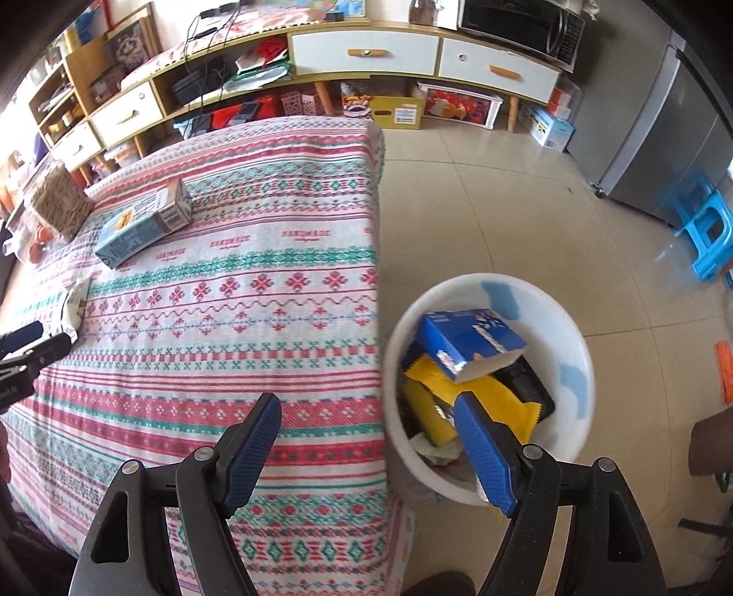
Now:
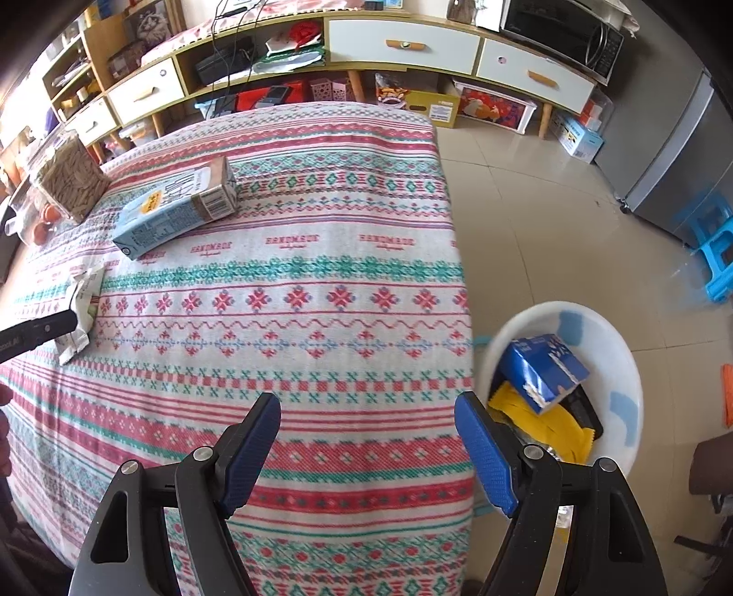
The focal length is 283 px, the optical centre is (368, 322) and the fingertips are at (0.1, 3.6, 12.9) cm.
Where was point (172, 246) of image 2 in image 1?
[142, 255]
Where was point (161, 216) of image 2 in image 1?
[131, 231]
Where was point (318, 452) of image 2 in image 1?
[238, 409]
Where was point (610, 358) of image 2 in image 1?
[552, 329]
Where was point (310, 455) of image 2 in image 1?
[232, 412]
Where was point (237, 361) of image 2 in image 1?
[184, 340]
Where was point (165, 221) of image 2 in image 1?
[135, 235]
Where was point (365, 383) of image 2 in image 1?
[277, 352]
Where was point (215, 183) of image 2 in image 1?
[170, 200]
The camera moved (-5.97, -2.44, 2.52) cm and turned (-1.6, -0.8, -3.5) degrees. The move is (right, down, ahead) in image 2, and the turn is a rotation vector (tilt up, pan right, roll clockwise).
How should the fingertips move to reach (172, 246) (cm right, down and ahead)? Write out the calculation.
Match in image 1: (142, 255)
Lens distortion: too large to triangulate
Depth ≈ 20.0 cm
Right of the camera ≈ -17.4 cm
Down from the camera ≈ -6.7 cm
From the fingertips = (right, down, depth) - fingertips = (-17.4, -6.7, 20.0) - (0.1, 3.6, 12.9) = (-17.5, -10.3, 7.1) cm
Would the fingertips close on that exact spot? no
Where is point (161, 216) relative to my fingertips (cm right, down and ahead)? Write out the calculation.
Match in image 1: (131, 231)
Lens distortion: too large to triangulate
Depth ≈ 17.1 cm
Right of the camera ≈ -16.6 cm
Down from the camera ≈ -8.6 cm
From the fingertips = (right, down, depth) - fingertips = (-16.6, -8.6, 17.1) - (0.1, 3.6, 12.9) = (-16.7, -12.2, 4.2) cm
Would the fingertips close on that exact spot? no
